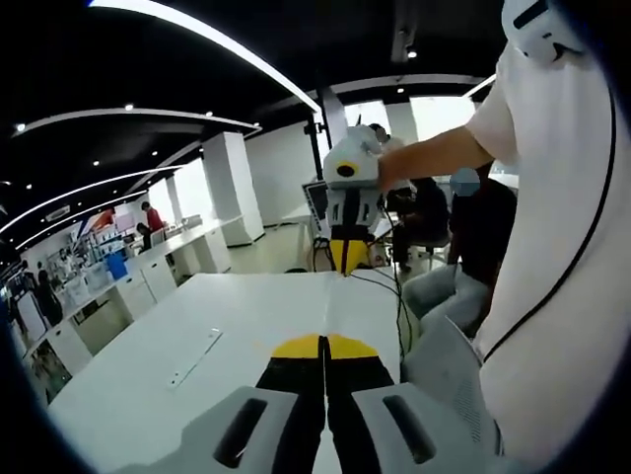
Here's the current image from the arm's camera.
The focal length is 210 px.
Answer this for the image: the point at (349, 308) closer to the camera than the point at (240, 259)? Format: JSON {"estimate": true}
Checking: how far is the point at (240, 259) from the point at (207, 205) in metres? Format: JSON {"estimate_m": 2.26}
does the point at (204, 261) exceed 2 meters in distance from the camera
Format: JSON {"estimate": true}
